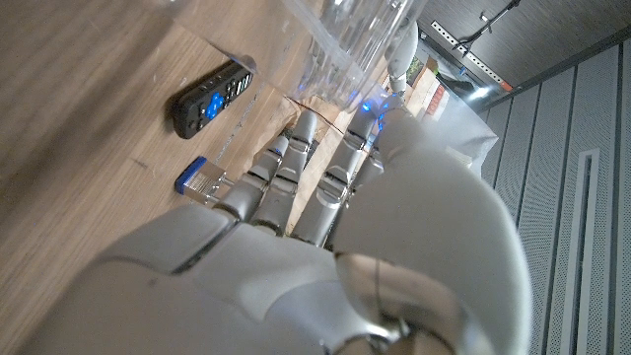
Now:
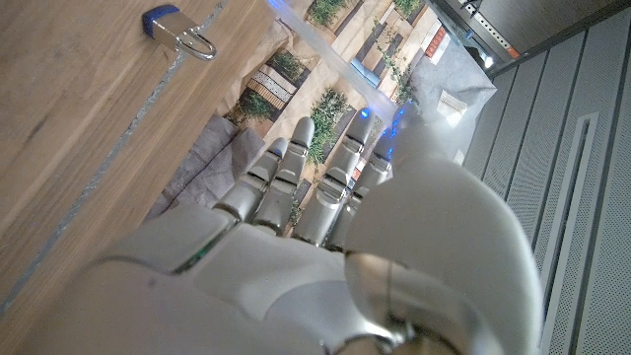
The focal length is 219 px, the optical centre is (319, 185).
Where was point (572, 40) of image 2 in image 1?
[562, 75]
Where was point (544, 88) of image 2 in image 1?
[541, 121]
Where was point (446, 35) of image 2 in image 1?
[445, 93]
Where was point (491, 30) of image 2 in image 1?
[483, 67]
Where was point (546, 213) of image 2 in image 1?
[560, 253]
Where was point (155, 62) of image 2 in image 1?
[181, 202]
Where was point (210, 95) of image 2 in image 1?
hidden
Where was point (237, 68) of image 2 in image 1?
[249, 151]
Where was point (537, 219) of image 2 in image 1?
[551, 259]
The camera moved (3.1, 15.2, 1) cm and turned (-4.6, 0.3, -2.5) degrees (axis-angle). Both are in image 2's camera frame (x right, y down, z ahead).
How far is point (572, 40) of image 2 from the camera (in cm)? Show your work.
Same point in image 1: (562, 75)
Lens distortion: small, but non-square pixels can throw off triangulation
Depth ~ 153.1 cm
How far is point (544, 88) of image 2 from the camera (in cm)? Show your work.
Same point in image 1: (541, 121)
Lens distortion: small, but non-square pixels can throw off triangulation
Depth ~ 154.3 cm
